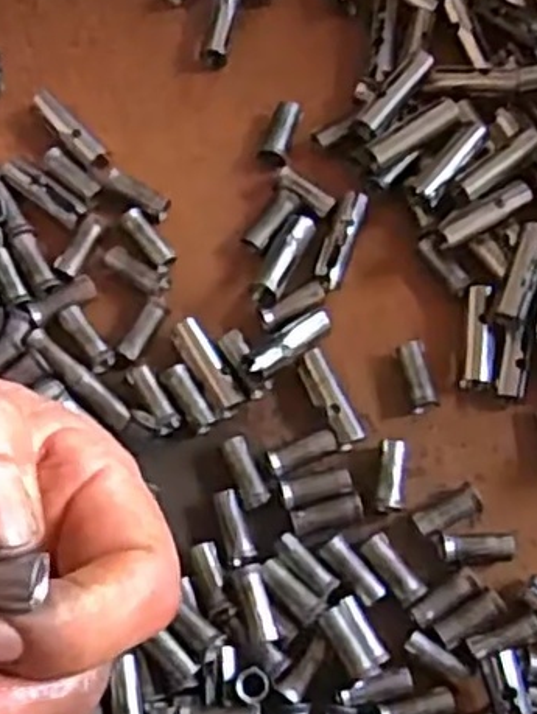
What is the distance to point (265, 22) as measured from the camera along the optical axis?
15.38 inches

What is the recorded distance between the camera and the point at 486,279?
0.340 m

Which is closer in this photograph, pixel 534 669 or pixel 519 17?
pixel 534 669

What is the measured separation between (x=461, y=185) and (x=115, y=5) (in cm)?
16.8

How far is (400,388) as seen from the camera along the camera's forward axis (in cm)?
33.4

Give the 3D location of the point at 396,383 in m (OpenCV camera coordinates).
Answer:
(0.047, 0.010, 0.334)

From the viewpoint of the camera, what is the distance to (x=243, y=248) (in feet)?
1.152

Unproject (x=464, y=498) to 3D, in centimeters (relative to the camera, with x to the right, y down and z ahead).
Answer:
(6.8, 4.9, 31.2)

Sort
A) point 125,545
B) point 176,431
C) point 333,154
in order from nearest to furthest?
point 125,545
point 176,431
point 333,154

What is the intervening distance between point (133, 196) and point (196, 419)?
0.303 feet

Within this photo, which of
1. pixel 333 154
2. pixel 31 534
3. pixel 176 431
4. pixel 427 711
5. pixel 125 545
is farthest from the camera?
pixel 333 154

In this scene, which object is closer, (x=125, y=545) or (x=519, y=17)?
(x=125, y=545)

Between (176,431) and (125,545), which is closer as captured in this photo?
(125,545)

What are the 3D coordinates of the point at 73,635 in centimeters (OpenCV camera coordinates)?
(-3.4, 4.9, 15.6)

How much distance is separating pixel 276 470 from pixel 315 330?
5.3cm

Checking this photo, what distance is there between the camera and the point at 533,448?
12.96 inches

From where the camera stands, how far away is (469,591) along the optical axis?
11.89 inches

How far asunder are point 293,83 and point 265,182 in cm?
4.8

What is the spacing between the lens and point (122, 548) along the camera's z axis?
0.175m

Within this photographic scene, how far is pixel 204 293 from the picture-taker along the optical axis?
348 mm

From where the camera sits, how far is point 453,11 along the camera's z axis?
379 millimetres

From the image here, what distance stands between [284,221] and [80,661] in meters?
0.218

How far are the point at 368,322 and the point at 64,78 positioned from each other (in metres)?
0.161
